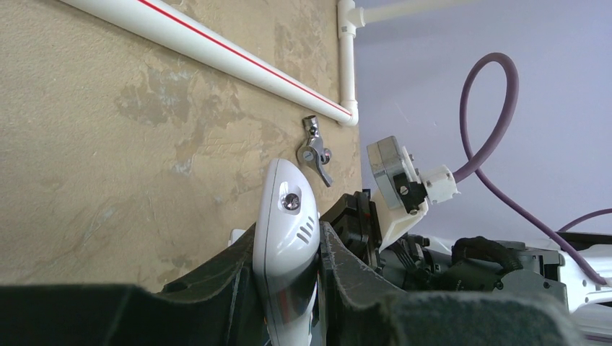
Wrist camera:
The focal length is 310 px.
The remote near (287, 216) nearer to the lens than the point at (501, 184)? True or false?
true

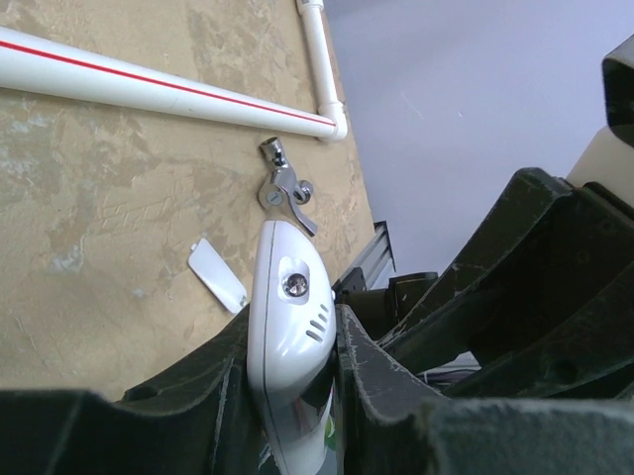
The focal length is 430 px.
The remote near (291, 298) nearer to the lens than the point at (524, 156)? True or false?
true

